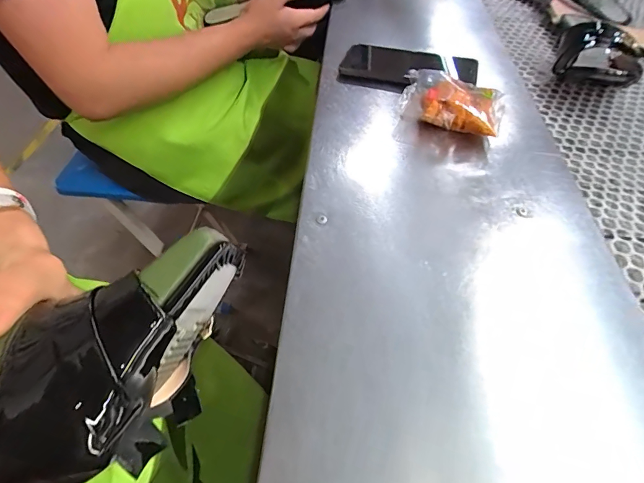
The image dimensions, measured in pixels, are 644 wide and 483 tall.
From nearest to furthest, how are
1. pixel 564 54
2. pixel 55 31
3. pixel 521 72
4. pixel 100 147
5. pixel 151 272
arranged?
pixel 151 272 < pixel 55 31 < pixel 564 54 < pixel 521 72 < pixel 100 147

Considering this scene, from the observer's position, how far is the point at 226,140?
0.610 metres

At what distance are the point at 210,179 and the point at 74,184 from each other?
285 millimetres

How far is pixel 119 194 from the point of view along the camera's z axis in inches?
27.87

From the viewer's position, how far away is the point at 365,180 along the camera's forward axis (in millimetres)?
415

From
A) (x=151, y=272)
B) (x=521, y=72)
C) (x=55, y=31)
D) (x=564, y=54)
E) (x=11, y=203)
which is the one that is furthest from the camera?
(x=521, y=72)

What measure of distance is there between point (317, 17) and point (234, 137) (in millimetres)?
239

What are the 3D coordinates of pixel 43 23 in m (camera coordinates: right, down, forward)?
(-0.294, -0.230, 0.393)

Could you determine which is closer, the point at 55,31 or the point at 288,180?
the point at 55,31

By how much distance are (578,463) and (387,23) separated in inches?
28.03

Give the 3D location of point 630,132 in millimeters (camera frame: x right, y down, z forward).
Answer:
(356, -125, 431)

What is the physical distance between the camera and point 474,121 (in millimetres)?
367

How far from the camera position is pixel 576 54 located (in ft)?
1.485

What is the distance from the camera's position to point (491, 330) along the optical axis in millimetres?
426

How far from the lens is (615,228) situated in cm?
32.0

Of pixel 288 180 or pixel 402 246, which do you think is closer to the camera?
pixel 402 246

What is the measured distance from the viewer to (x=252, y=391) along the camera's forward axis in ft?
1.485

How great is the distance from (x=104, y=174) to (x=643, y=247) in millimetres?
774

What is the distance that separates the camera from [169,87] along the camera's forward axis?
0.484m

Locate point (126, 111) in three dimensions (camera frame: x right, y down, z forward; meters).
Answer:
(-0.250, -0.166, 0.476)

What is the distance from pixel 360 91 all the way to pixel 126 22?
1.134 feet

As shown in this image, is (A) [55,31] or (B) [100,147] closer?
(A) [55,31]

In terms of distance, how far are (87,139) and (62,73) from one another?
19.0 centimetres
